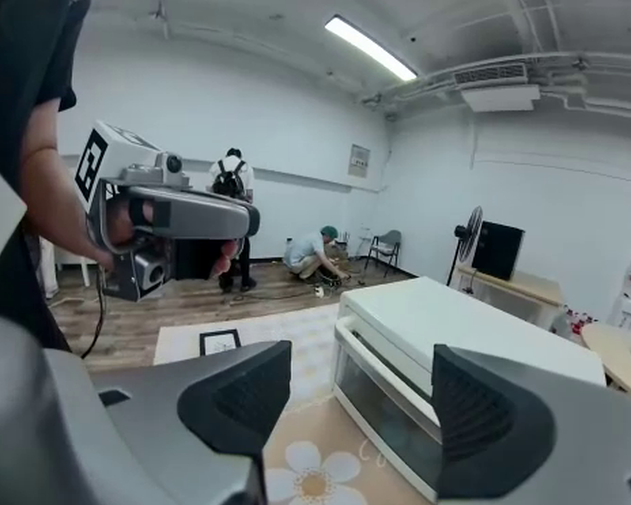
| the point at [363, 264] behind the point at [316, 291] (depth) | 1.18 metres |
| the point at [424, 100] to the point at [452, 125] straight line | 0.82 metres |
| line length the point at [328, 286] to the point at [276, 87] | 2.93 metres |
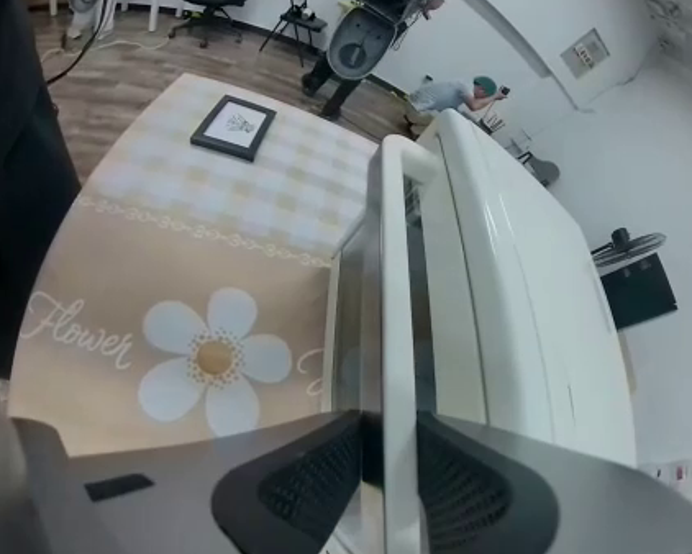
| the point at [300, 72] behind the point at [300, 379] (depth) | 1.73 metres |
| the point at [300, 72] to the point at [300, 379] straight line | 2.71 metres |
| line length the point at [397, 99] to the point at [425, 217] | 3.25 metres |
